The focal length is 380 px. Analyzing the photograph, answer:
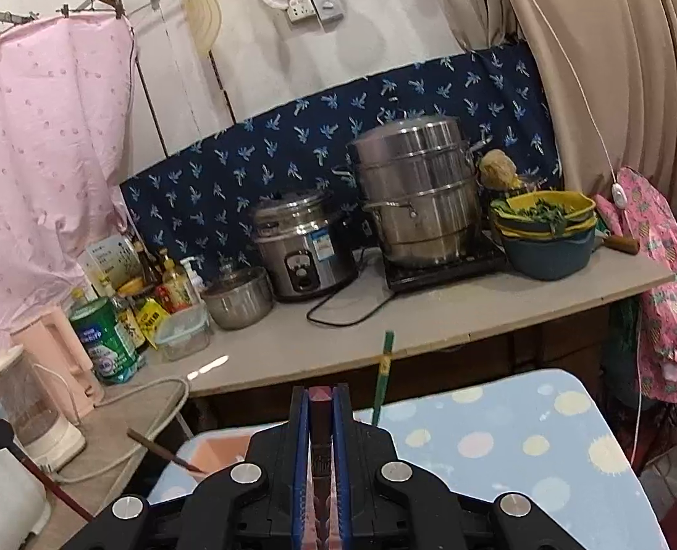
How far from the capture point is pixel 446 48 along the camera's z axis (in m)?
1.102

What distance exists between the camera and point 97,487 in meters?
0.443

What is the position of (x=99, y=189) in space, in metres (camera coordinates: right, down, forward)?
(-0.777, -0.296, 1.062)

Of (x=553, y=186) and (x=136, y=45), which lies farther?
(x=136, y=45)

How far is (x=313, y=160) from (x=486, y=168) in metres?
0.519

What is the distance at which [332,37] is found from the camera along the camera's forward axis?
1.110 meters

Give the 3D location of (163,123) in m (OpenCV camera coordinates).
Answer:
(-0.628, -0.569, 1.222)

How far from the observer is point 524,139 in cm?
98.2

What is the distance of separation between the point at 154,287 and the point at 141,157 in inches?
21.74

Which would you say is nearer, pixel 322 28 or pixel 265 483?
pixel 265 483

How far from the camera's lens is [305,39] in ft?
3.652

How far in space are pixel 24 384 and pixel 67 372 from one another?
0.108 m

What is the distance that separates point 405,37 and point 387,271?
0.823m

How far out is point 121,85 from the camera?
43.40 inches

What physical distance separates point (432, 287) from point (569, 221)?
0.350 meters

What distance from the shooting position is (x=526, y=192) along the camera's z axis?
900mm

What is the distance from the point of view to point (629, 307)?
2.377 ft

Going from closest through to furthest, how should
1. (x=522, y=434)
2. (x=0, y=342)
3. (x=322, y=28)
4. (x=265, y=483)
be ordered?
(x=265, y=483) < (x=522, y=434) < (x=0, y=342) < (x=322, y=28)

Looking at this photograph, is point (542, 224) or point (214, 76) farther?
point (214, 76)

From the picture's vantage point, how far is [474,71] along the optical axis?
39.43 inches

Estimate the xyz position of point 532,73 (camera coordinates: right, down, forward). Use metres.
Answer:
(0.598, -0.628, 0.950)

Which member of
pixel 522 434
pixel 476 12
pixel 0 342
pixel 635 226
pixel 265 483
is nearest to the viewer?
pixel 265 483

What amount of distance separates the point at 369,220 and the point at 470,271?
468 millimetres
